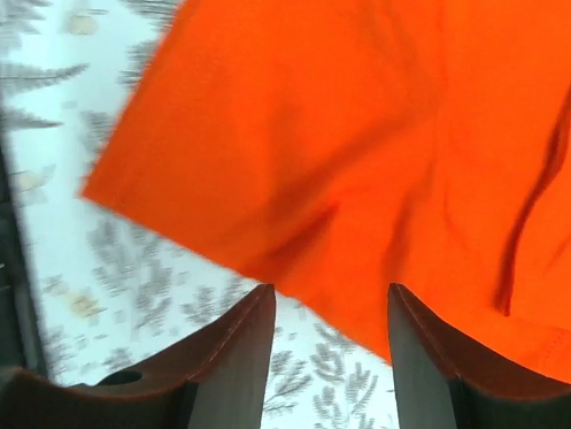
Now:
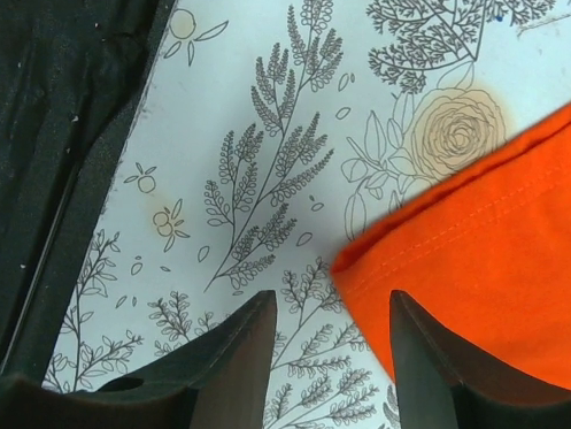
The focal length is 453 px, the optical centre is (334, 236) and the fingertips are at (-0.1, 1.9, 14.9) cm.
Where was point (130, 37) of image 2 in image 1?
[3, 202]
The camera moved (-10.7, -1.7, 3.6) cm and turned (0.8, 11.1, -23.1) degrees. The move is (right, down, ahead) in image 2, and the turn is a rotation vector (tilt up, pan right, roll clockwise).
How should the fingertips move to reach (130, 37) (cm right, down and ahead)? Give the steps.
Match in image 1: (3, 202)
Lens distortion: small
With the camera's turn undone = (3, 202) rotated by (-0.8, -11.1, 23.1) degrees = (-103, 34)
Disparity in x = -103 - 130 = -233 px
Pixels from centre = -103 - 334 = -437 px
Depth = (focal length * move right - pixels from centre * move ahead) / disparity = (453 * (-10.7) - (-437) * 3.6) / (-233) = (-4847.1 - (-1573.2)) / (-233) = -3273.9 / (-233) = 14.1 cm
Right of the camera = (x - centre x) * depth / focal length = (130 - 334) * 14.1 / 453 = -6.3 cm
Down from the camera = (y - centre y) * depth / focal length = (37 - 236) * 14.1 / 453 = -6.2 cm
From the fingertips = (right, down, depth) - fingertips = (-6.3, -6.2, 14.1) - (-0.1, 1.9, 14.9) = (-6.2, -8.1, -0.8) cm
Is that point where the fingertips would close? no
